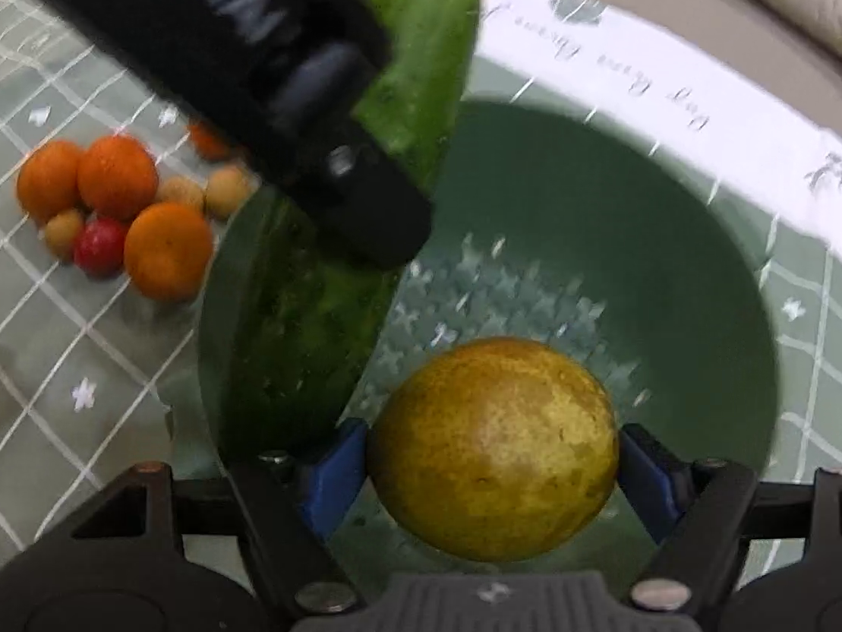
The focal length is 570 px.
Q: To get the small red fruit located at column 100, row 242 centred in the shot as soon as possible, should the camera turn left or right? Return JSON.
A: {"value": "left"}
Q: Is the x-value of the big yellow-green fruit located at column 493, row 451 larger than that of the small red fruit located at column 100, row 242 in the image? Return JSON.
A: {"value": "yes"}
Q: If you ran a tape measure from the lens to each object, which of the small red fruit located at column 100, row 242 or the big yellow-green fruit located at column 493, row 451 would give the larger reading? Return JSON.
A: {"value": "the small red fruit"}
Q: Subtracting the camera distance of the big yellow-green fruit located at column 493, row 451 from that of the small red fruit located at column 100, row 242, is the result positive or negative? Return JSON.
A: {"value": "positive"}
